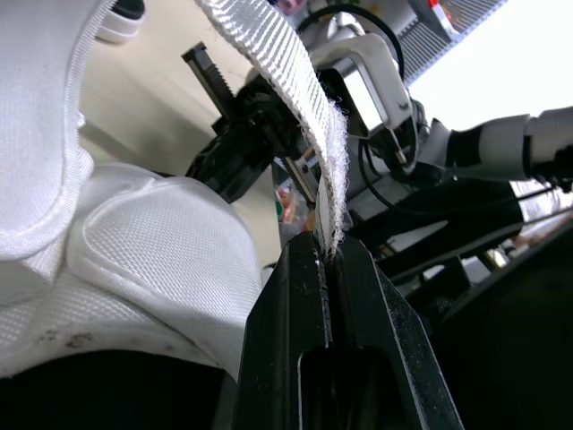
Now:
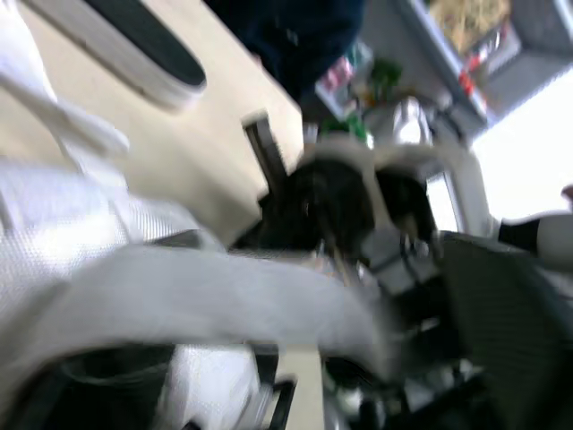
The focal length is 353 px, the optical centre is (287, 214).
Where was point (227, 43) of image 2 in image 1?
out of view
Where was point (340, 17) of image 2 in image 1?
out of view
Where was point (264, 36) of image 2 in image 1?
out of view
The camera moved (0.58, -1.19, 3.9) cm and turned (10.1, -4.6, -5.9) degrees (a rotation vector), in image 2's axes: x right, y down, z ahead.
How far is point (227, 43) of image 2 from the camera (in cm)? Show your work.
Same point in image 1: out of view, so can't triangulate
Depth by eye ≈ 55.1 cm
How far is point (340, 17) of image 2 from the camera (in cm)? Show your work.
Same point in image 1: out of view, so can't triangulate
Depth by eye ≈ 84.9 cm
